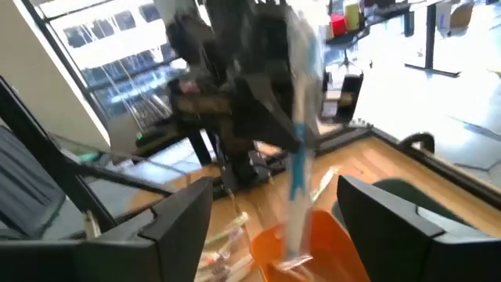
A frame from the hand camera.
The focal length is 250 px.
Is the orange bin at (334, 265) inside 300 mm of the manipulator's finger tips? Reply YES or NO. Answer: NO
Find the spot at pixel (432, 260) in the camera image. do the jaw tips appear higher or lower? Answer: higher
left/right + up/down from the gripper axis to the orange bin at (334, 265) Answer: right: 118 mm / down: 280 mm
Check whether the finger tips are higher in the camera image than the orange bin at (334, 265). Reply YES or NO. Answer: YES
